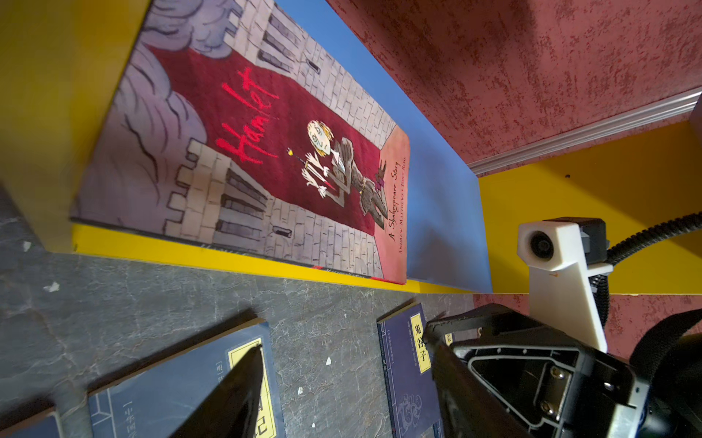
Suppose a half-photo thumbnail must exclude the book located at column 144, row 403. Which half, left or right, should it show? Right.
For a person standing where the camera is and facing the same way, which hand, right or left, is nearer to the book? Left.
